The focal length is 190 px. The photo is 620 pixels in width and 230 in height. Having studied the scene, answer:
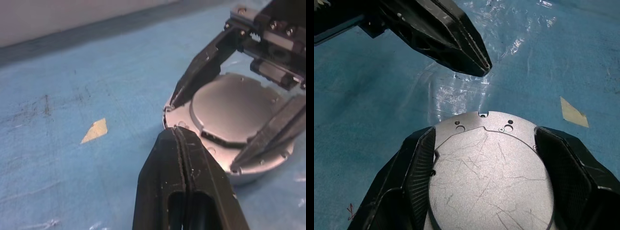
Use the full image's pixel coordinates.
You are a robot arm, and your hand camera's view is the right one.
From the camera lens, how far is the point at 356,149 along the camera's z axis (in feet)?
0.413

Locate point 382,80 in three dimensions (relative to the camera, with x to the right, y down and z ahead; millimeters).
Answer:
(-70, -30, 162)

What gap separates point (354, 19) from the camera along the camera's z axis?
0.103 meters

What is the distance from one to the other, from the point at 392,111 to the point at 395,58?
0.202 feet

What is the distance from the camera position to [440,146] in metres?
0.097

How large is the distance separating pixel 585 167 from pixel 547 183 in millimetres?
21

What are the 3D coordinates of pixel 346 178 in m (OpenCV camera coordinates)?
(-0.073, 0.038, 0.115)

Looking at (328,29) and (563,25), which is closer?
(328,29)

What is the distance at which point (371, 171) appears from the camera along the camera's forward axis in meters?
0.120

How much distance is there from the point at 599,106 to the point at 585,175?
0.536ft

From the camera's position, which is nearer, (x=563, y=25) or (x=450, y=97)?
(x=450, y=97)

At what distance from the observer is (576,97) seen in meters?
0.191

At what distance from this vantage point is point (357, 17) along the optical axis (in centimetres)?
10.3

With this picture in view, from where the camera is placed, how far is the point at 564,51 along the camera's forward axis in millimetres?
233

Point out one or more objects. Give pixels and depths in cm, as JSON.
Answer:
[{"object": "flat grey lid", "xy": [491, 172], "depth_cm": 8.4}]

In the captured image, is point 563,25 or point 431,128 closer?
point 431,128

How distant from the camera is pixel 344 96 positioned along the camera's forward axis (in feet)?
0.484

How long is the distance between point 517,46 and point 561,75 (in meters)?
0.059
